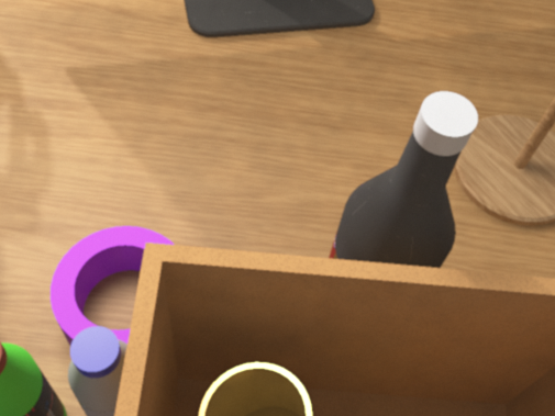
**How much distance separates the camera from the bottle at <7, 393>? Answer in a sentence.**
Seen from the camera, the bottle at <7, 393> lies at a depth of 44.2cm.

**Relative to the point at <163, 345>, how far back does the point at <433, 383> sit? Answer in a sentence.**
The additional distance from the camera to the point at <433, 383>, beyond the point at <163, 345>, is 11.3cm.

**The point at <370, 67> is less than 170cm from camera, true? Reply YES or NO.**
YES

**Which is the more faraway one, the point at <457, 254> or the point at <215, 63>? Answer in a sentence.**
Comparing the point at <457, 254> with the point at <215, 63>, the object at greater depth is the point at <215, 63>.

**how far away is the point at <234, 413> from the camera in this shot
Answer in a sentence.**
The point at <234, 413> appears at a camera distance of 47.1cm.

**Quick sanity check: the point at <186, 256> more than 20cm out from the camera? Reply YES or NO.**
YES

